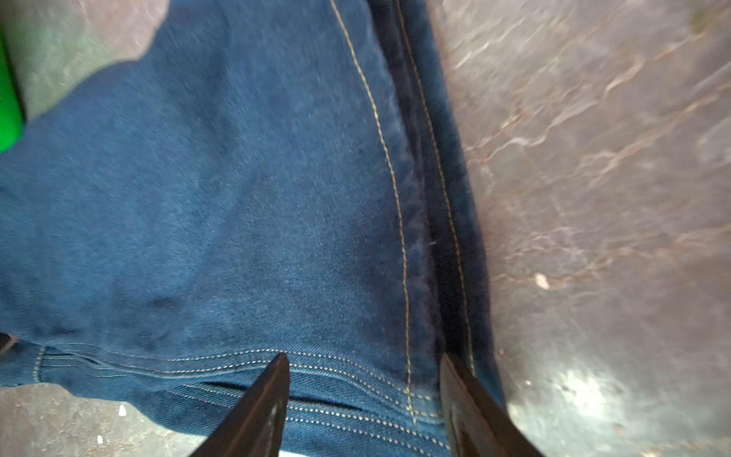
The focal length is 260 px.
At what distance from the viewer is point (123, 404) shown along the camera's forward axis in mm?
214

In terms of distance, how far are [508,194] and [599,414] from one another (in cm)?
8.5

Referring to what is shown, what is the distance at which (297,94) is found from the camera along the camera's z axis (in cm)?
11.4

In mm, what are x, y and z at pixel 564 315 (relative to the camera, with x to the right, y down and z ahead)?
(81, 35, 102)

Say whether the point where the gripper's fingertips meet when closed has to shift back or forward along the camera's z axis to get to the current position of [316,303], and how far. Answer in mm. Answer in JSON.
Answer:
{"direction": "forward", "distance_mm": 32}

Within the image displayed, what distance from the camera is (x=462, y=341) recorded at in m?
0.113

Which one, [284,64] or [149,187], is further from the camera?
[149,187]

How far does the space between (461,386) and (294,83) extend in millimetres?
124

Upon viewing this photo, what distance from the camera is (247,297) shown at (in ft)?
0.440

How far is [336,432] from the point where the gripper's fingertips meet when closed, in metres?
0.060

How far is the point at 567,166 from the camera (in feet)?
0.334

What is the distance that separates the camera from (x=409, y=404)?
0.107 meters

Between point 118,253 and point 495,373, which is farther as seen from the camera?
point 118,253

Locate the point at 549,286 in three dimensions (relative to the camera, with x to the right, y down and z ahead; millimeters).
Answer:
(76, 24, 104)

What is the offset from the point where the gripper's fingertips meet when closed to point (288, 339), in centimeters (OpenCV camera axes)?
(-3.6, 0.6, 3.7)

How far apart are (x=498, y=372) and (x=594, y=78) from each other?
4.61 inches

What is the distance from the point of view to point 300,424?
0.135m

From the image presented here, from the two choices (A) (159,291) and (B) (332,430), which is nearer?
(B) (332,430)

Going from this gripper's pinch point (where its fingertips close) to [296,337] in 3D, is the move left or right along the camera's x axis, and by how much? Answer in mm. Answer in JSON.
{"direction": "left", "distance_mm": 32}

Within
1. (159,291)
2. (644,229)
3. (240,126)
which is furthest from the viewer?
(159,291)

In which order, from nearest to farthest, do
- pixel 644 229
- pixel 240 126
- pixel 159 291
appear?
1. pixel 644 229
2. pixel 240 126
3. pixel 159 291

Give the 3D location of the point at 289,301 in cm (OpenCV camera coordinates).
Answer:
(-3.6, 3.7, 12.9)

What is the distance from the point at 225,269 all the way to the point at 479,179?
5.23 inches

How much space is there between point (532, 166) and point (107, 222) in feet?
0.765

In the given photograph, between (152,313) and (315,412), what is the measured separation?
11.8 centimetres

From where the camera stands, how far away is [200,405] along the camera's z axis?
0.157m

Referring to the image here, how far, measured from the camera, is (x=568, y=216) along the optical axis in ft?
0.333
